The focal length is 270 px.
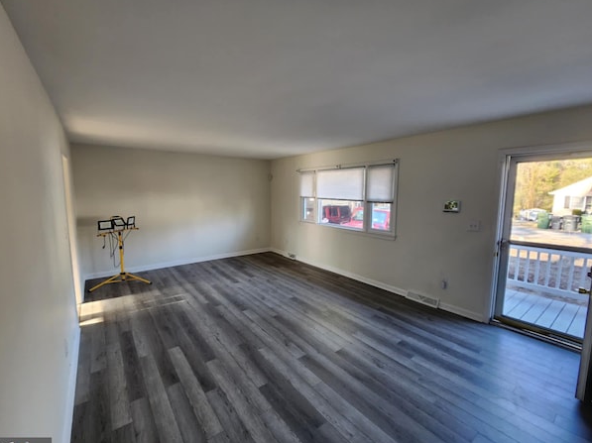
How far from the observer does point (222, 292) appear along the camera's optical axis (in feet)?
13.6

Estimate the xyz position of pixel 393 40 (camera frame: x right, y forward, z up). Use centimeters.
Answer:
(53, 147, 99)

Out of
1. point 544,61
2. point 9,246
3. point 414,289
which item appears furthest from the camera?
point 414,289

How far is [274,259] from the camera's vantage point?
6.21 meters

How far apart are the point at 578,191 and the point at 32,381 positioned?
14.6 feet

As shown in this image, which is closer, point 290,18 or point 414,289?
point 290,18

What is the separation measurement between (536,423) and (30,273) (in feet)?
10.7

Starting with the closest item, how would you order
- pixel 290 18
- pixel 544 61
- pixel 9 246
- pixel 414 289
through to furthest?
pixel 9 246 → pixel 290 18 → pixel 544 61 → pixel 414 289

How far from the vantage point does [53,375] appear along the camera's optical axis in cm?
149

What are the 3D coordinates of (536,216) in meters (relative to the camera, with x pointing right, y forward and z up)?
(2.69, 3.01, 0.05)

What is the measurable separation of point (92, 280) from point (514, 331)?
6287mm

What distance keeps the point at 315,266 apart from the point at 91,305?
384 cm

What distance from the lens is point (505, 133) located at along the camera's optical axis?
3.03 m

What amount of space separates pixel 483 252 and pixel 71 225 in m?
5.41

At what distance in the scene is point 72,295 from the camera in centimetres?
285

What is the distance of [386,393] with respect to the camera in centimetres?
211

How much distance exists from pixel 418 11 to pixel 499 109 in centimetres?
200

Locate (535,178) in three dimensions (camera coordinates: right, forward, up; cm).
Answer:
(264, 298, 47)

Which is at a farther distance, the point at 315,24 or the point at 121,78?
the point at 121,78

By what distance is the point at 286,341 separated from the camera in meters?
2.82

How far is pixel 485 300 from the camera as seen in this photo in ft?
10.6

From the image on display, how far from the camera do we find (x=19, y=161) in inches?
50.4

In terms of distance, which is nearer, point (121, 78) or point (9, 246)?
point (9, 246)
